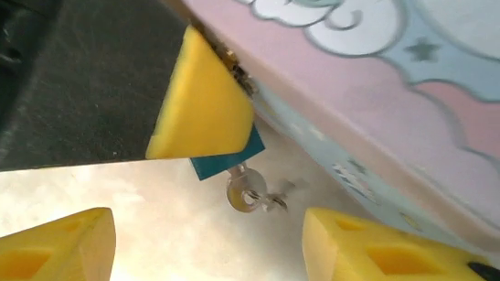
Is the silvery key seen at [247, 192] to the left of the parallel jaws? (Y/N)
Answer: N
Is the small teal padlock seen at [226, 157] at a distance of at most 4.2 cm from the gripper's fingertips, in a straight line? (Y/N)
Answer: Y
